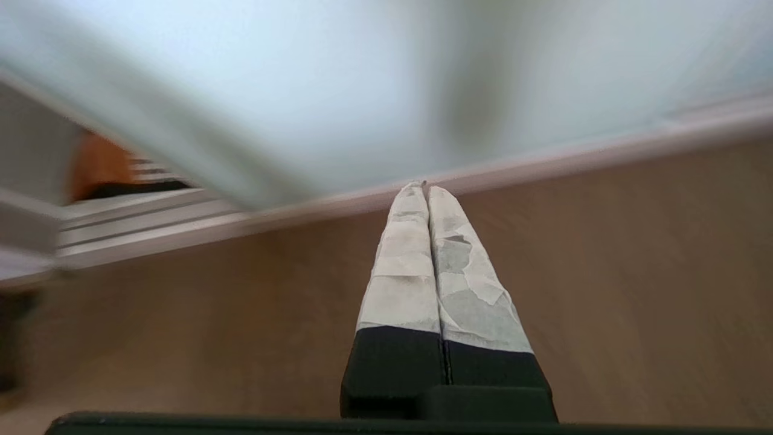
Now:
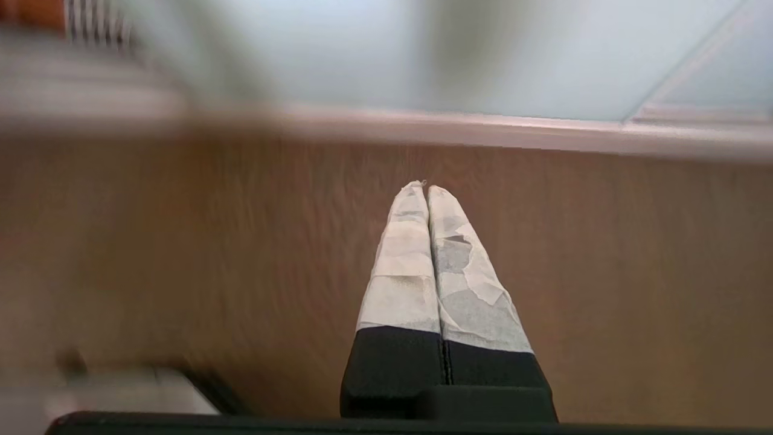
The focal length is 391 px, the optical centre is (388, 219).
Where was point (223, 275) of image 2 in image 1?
[306, 357]
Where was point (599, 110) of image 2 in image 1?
[625, 124]
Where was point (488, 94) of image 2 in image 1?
[508, 141]
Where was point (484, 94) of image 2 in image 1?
[505, 141]
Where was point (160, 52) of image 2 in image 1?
[213, 184]
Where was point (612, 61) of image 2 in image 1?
[623, 87]
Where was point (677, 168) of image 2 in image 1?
[728, 152]
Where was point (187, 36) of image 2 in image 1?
[232, 168]
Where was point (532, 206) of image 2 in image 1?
[580, 228]
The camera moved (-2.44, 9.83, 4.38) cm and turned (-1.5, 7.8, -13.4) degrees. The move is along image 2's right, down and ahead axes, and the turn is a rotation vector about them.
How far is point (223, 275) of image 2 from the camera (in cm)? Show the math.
Match in image 1: (306, 357)
Lens distortion: small
Corrected for the turn = (306, 357) rotated by (1.5, -7.8, 13.4) degrees = (220, 322)
Shift in y = 322 - 275 = 47 px
Pixels from centre = 322 - 219 = 103 px
Depth = (focal length · move down - pixels from centre · move ahead) / shift = (391 · 9.83 - 103 · 4.38) / 47 = (3843.53 - 451.14) / 47 = 3392.39 / 47 = 72.2 cm
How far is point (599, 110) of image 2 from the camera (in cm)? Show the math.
Match in image 1: (625, 124)
Lens distortion: small
Corrected for the turn = (625, 124) rotated by (1.5, -7.8, 13.4) degrees = (574, 168)
Shift in y = 168 - 110 = 58 px
Pixels from centre = 168 - 219 = -51 px
Depth = (focal length · move down - pixels from centre · move ahead) / shift = (391 · 9.83 - (-51) · 4.38) / 58 = (3843.53 - (-223.38)) / 58 = 4066.91 / 58 = 70.1 cm
